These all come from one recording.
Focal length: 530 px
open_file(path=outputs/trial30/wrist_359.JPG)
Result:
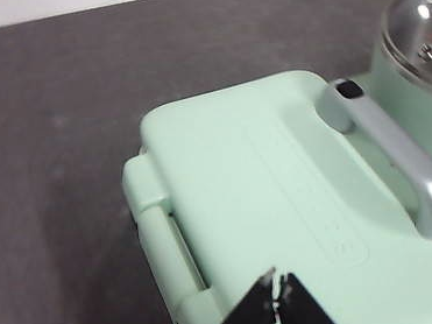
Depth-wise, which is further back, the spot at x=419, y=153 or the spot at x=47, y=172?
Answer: spot at x=47, y=172
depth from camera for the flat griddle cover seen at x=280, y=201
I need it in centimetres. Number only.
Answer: 35.9
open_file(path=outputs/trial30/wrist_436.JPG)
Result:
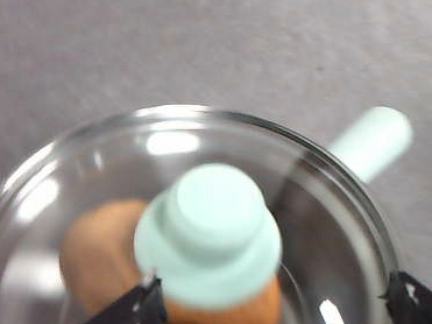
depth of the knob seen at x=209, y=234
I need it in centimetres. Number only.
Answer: 16.1
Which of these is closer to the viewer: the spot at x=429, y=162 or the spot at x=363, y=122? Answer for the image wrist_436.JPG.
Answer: spot at x=363, y=122
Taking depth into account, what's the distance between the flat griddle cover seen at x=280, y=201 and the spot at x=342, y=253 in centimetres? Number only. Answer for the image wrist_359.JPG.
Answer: 5.7
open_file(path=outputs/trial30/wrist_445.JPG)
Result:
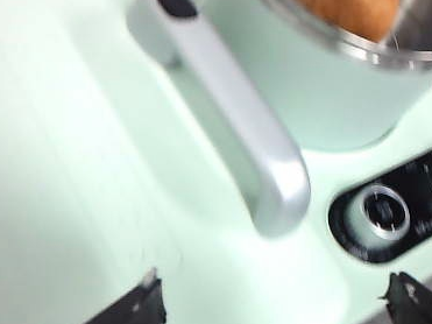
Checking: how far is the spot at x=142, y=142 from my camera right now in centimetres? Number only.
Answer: 26.1
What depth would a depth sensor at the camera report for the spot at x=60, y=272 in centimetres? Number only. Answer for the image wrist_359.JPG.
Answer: 43.0
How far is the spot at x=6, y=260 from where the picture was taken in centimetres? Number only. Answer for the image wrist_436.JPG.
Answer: 20.0
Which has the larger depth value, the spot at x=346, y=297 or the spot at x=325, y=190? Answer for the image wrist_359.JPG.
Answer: spot at x=325, y=190
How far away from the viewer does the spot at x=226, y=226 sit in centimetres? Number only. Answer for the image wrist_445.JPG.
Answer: 24.7
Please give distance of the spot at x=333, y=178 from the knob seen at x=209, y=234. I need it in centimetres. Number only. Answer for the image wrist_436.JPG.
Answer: 9.5
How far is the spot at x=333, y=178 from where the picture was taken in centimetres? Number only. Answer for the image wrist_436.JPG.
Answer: 23.7
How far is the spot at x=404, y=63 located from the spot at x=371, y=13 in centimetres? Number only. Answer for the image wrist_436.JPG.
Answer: 8.1
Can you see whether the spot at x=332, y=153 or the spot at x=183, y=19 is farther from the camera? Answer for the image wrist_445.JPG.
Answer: spot at x=332, y=153
